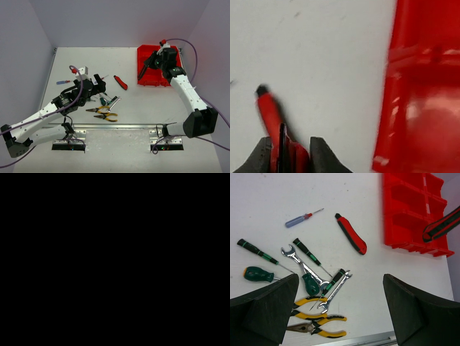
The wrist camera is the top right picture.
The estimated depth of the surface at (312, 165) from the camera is 4.3 in.
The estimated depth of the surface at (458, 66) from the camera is 12.2 in.
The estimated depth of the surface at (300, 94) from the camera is 17.2 in.
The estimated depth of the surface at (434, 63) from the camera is 12.3 in.
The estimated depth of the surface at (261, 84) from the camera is 18.1 in.
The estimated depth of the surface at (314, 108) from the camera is 16.8 in.
